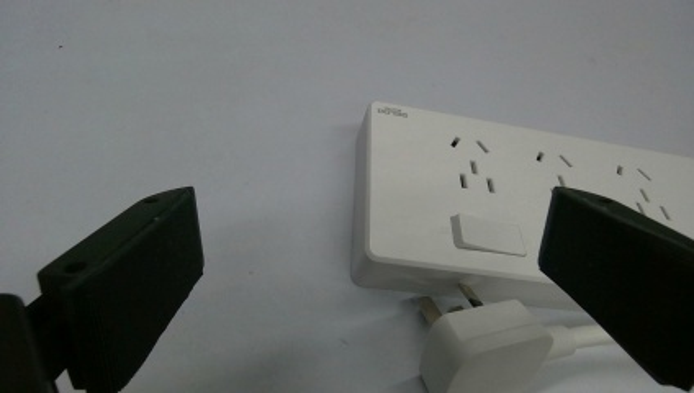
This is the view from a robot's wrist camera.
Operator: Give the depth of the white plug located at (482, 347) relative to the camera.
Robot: Approximately 0.106 meters.
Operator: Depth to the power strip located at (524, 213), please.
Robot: Approximately 0.152 meters.
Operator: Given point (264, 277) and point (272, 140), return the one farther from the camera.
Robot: Point (272, 140).
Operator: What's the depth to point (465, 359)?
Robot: Approximately 0.105 meters.
